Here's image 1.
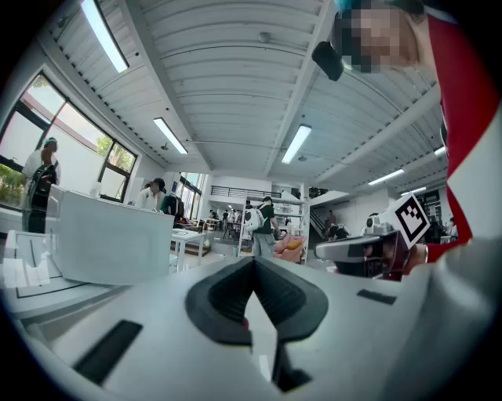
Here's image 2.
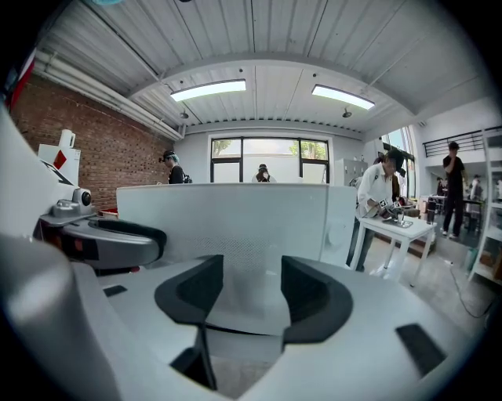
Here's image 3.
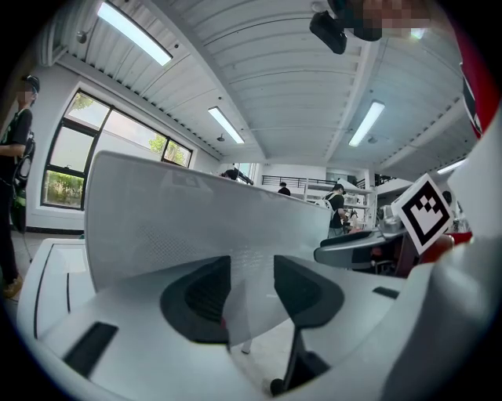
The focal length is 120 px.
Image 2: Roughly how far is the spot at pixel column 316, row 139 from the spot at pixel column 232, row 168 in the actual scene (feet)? Somewhere around 8.6 ft.
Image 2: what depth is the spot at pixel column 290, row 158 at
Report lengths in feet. The depth is 10.3 ft.
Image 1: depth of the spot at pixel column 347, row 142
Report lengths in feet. About 6.9 ft.
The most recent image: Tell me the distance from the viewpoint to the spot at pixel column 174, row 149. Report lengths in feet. 9.5 ft, roughly.
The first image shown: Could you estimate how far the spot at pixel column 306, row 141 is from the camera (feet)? The depth is 7.8 ft.
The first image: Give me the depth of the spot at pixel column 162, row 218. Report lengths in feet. Somewhere near 1.1 ft.
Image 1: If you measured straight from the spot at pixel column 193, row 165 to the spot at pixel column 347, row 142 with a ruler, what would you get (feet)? Estimated: 14.8 ft.
